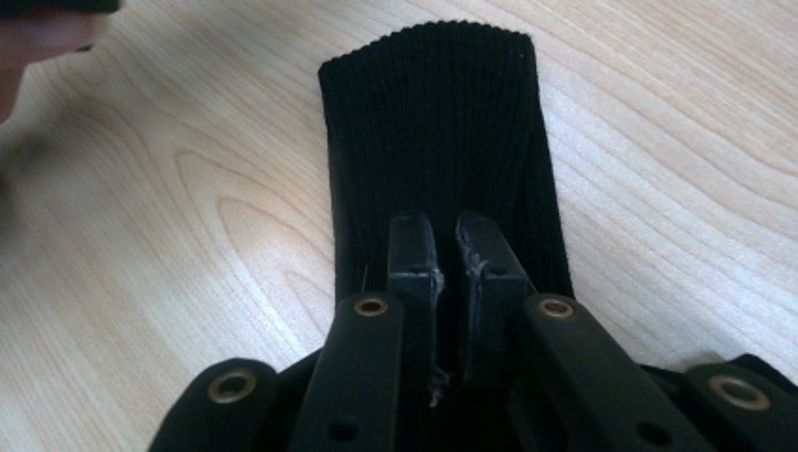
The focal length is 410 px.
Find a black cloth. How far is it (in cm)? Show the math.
Position in the image: (435, 130)
Opposite edges: (330, 171), (548, 155)
Apparent size = sqrt((548 - 330)^2 + (171 - 155)^2) = 219 px
True size ≈ 6.9 cm
Depth = focal length * true size / apparent size = 410 * 6.9 / 219 = 12.9 cm
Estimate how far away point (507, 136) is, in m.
0.118
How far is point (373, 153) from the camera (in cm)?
12.7
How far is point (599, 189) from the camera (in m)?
0.131
